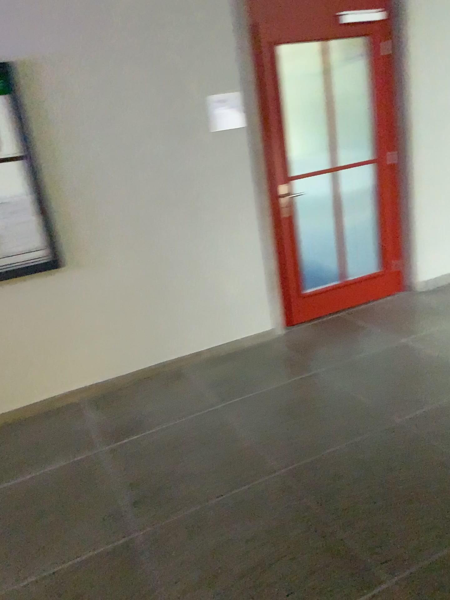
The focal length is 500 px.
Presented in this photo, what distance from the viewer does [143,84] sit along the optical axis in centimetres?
296

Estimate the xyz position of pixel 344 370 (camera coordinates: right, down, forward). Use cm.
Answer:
(74, 47, 304)

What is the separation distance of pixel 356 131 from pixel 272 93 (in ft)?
2.81

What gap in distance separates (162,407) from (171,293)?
78 cm

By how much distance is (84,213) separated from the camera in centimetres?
299

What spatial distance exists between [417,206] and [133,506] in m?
3.06

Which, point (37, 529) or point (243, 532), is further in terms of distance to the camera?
point (37, 529)

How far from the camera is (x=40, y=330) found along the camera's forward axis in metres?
3.02

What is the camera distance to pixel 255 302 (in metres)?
3.62

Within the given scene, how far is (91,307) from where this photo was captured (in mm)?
3121

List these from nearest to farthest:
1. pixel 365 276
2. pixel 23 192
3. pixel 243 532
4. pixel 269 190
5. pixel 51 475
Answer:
pixel 243 532 < pixel 51 475 < pixel 23 192 < pixel 269 190 < pixel 365 276

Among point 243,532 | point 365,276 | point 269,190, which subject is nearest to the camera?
point 243,532

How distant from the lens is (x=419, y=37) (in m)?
3.64

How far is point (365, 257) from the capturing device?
4.27m

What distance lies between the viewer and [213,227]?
3350mm

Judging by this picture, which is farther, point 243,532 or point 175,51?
point 175,51

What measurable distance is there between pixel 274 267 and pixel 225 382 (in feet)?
3.19

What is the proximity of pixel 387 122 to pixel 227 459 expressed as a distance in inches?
110

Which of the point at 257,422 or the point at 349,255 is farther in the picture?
the point at 349,255

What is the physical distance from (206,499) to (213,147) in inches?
84.2

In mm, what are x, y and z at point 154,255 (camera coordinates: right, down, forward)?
(-449, -246, 3225)

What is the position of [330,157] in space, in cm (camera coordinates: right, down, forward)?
(79, -101, 367)

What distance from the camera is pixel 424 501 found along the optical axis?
75.9 inches
